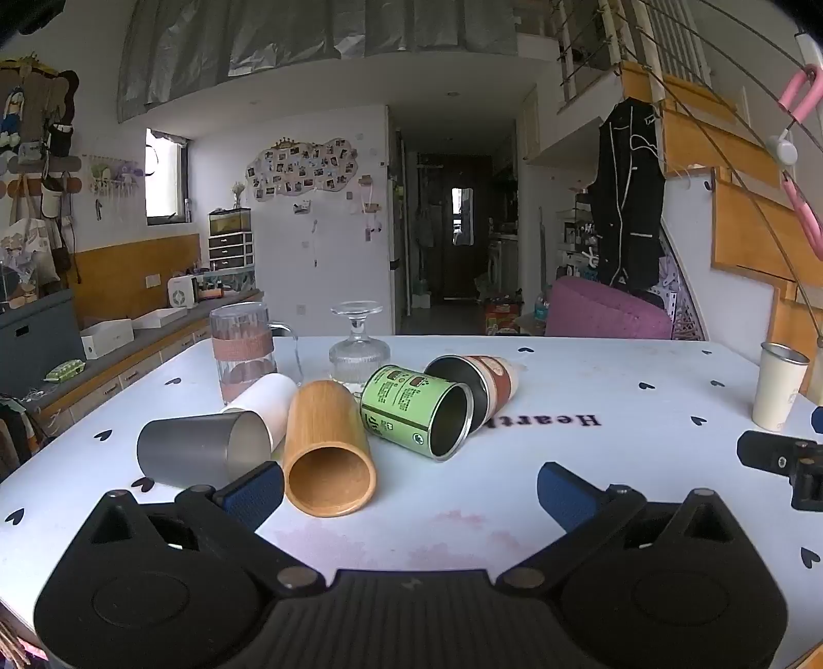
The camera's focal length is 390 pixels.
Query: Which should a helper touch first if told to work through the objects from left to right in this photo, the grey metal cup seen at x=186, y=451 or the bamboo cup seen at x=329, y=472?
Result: the grey metal cup
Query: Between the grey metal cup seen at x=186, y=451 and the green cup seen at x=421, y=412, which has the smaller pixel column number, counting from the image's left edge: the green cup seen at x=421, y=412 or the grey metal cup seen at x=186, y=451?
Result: the grey metal cup
